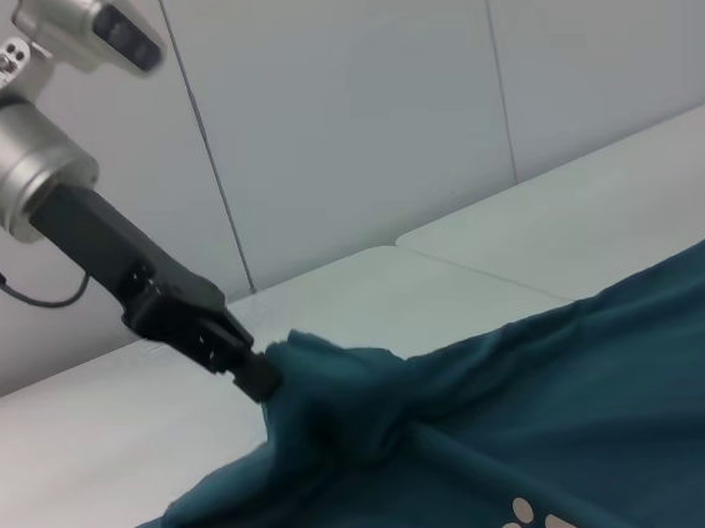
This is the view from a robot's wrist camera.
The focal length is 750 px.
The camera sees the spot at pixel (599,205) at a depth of 861 millimeters.
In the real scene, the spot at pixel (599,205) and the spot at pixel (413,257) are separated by 218 millimeters, point to point.
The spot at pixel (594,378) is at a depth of 515 millimeters.
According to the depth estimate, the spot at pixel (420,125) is 956 millimeters from the camera.
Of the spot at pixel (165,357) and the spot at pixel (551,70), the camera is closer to the spot at pixel (165,357).
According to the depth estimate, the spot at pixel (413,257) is 867 millimeters from the camera.
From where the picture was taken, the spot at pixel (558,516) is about 387 millimeters away.
